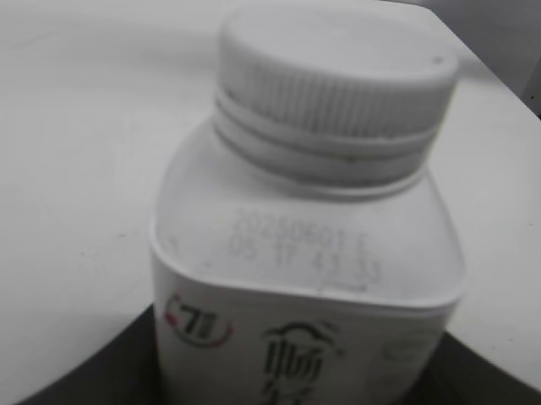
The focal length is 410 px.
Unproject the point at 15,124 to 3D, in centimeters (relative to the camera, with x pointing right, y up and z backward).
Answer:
(-14.8, 3.8, -24.4)

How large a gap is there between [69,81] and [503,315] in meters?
0.294

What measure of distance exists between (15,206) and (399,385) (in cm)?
18.2

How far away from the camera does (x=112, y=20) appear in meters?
0.402

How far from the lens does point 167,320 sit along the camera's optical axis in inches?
3.65

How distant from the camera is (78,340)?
0.143m

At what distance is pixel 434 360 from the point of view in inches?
3.07

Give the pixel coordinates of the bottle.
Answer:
(304,287)

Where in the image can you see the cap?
(334, 76)

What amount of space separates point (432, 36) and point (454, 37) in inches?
1.96

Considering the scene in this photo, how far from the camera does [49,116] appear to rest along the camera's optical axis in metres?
0.255

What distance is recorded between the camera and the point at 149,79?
0.308m

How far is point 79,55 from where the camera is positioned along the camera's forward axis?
13.01 inches

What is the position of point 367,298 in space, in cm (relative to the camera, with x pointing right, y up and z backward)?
(2.5, -2.9, -10.9)

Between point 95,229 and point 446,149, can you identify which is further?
point 446,149

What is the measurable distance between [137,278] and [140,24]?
31.3 cm

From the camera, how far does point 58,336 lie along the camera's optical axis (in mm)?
144

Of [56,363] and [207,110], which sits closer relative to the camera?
[56,363]

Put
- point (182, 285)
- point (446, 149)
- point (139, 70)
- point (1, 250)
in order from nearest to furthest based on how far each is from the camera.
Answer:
point (182, 285), point (1, 250), point (446, 149), point (139, 70)
